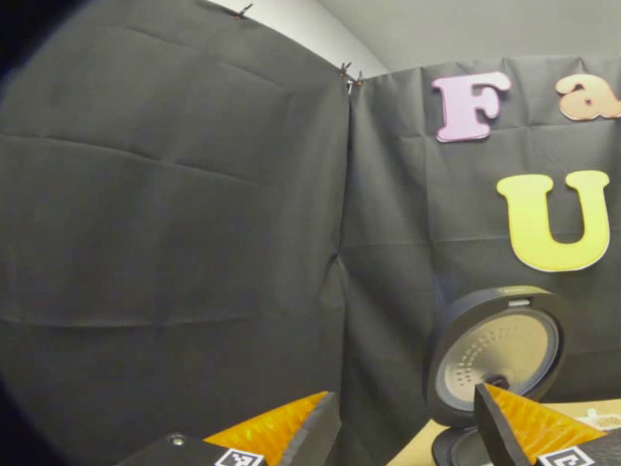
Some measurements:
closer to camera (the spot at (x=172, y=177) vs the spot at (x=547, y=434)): The spot at (x=547, y=434).
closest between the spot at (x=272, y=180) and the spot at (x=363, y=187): The spot at (x=272, y=180).
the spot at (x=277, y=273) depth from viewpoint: 87 cm.
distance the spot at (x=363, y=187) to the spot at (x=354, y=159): 16 cm.
